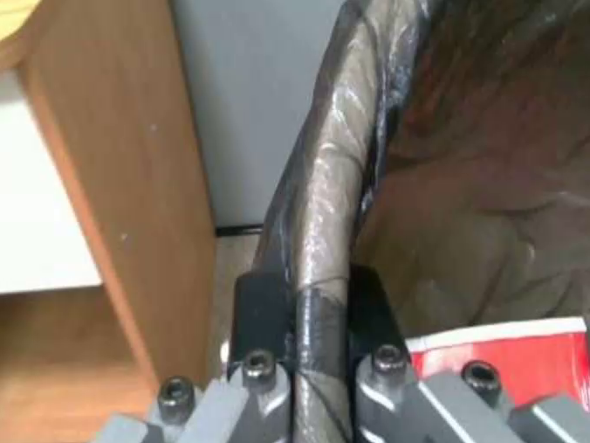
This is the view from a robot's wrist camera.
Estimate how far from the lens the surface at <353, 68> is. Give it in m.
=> The depth is 0.123 metres.
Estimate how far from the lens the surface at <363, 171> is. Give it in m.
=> The depth is 0.120 metres.
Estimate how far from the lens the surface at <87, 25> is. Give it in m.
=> The depth is 0.323 metres.
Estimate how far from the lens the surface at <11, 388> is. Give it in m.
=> The depth is 0.546 metres.
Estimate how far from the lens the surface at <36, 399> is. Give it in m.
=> The depth is 0.537 metres.
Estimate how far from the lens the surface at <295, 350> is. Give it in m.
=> The depth is 0.108 metres.
